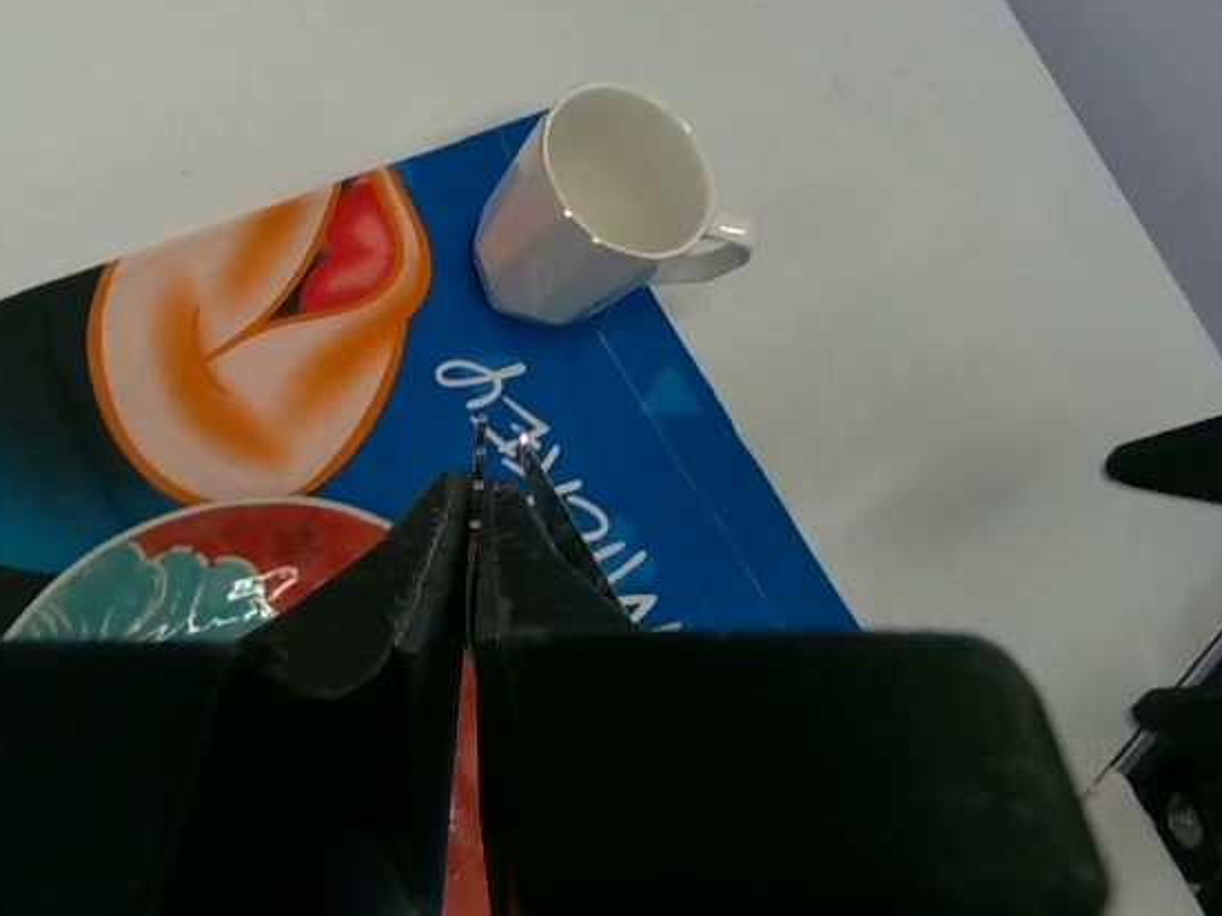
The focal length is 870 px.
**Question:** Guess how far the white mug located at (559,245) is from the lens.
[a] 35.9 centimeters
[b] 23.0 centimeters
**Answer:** a

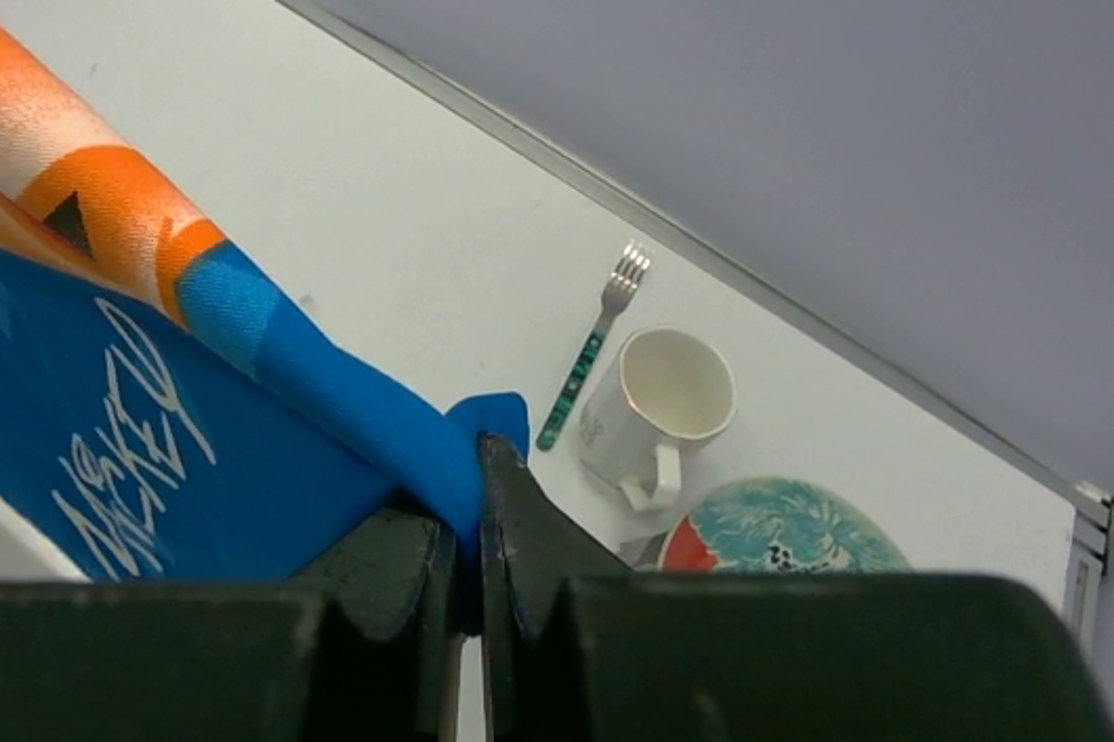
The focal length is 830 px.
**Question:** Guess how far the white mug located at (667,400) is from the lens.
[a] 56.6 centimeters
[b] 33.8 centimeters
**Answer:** a

